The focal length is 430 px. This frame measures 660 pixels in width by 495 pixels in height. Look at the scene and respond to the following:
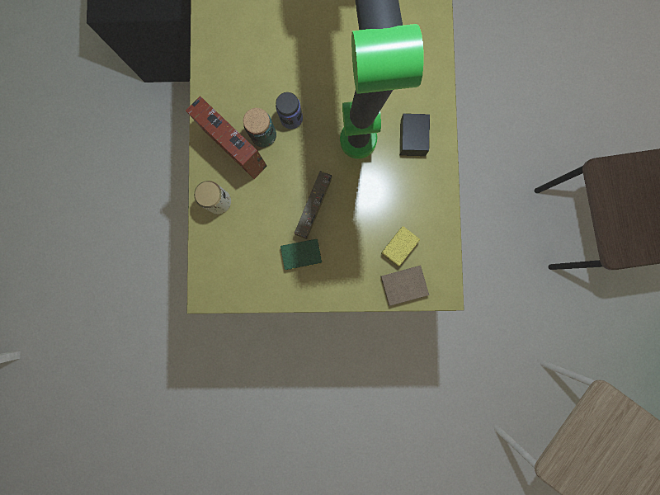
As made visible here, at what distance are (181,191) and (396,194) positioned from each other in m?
1.327

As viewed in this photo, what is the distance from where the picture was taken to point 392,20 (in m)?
0.589

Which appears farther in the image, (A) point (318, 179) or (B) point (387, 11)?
(A) point (318, 179)

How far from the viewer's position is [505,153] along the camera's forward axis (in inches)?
85.17

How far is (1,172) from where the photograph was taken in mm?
2214

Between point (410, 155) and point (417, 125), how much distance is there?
8.7 cm

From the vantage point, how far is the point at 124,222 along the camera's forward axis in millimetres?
2179

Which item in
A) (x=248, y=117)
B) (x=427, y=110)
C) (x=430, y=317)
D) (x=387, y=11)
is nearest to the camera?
(x=387, y=11)

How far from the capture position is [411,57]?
0.569 meters

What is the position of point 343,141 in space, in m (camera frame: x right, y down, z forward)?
(0.039, -0.301, 1.233)

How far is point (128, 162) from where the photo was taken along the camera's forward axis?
2203 millimetres

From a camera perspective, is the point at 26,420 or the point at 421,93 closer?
the point at 421,93

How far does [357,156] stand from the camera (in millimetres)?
1235

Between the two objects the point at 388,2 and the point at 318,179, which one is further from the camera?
the point at 318,179

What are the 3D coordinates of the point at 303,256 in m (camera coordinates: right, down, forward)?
(-0.075, 0.024, 1.219)

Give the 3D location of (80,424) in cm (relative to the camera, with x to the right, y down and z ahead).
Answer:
(-120.9, 85.7, 210.6)

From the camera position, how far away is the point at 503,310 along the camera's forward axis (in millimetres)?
2103

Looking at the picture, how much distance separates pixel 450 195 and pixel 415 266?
0.763 ft

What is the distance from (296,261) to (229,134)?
1.253ft

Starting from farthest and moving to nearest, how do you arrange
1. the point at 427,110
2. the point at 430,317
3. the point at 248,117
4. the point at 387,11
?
the point at 430,317 → the point at 427,110 → the point at 248,117 → the point at 387,11

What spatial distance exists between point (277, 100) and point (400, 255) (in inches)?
21.11

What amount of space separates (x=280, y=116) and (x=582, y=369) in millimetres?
1858

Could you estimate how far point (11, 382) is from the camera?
83.83 inches
